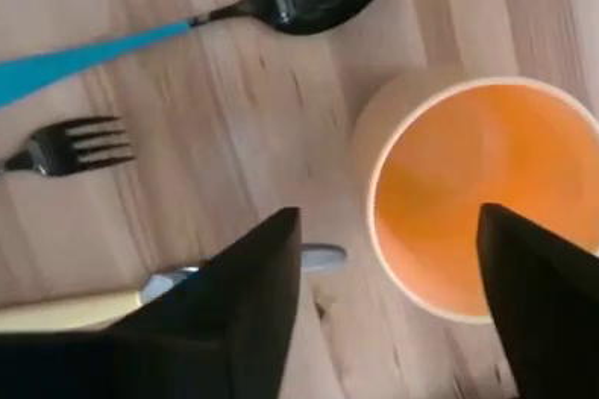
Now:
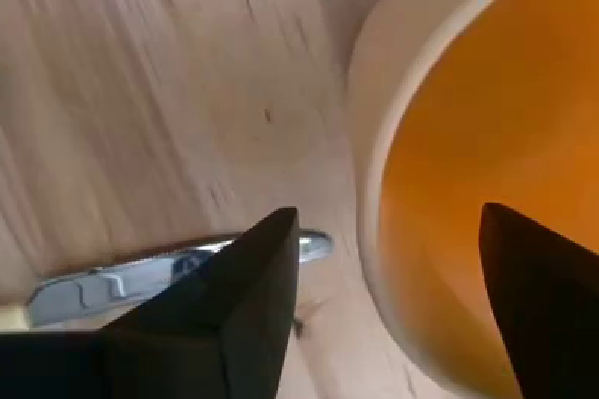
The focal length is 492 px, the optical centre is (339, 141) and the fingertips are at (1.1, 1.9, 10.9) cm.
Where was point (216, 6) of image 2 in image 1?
[280, 100]
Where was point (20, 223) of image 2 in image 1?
[141, 235]
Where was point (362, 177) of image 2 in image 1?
[363, 199]
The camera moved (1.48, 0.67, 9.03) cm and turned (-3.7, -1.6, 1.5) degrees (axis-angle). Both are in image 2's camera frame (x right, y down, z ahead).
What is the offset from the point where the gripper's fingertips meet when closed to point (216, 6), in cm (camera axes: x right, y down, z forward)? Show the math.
In image 1: (280, 100)
Lens distortion: small
With the camera's turn undone = (280, 100) rotated by (3.7, 1.6, -1.5) degrees = (292, 69)
Parallax in x = 292 - 216 = 76 px
Pixels from centre = 292 - 339 = -47 px
Depth = (focal length * move right - pixels from centre * move ahead) / parallax = (492 * 1.48 - (-47) * 9.03) / 76 = (728.16 - (-424.41)) / 76 = 1152.57 / 76 = 15.2 cm
Right of the camera = (x - centre x) * depth / focal length = (216 - 339) * 15.2 / 492 = -3.8 cm
Down from the camera = (y - centre y) * depth / focal length = (6 - 141) * 15.2 / 492 = -4.2 cm
Offset = (right, down, depth) - fingertips = (-3.8, -4.2, 15.2) - (1.1, 1.9, 10.9) = (-4.9, -6.1, 4.3) cm
Between the fingers? no
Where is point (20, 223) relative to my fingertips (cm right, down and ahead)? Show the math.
In image 1: (141, 235)
Lens distortion: small
With the camera's turn undone = (141, 235) rotated by (3.7, 1.6, -1.5) degrees = (161, 206)
Parallax in x = 161 - 20 = 141 px
Pixels from centre = 161 - 339 = -178 px
Depth = (focal length * move right - pixels from centre * move ahead) / parallax = (492 * 1.48 - (-178) * 9.03) / 141 = (728.16 - (-1607.34)) / 141 = 2335.5 / 141 = 16.6 cm
Right of the camera = (x - centre x) * depth / focal length = (20 - 339) * 16.6 / 492 = -10.8 cm
Down from the camera = (y - centre y) * depth / focal length = (223 - 141) * 16.6 / 492 = 2.8 cm
Offset = (right, down, depth) - fingertips = (-10.8, 2.8, 16.6) - (1.1, 1.9, 10.9) = (-11.9, 0.9, 5.7) cm
Between the fingers? no
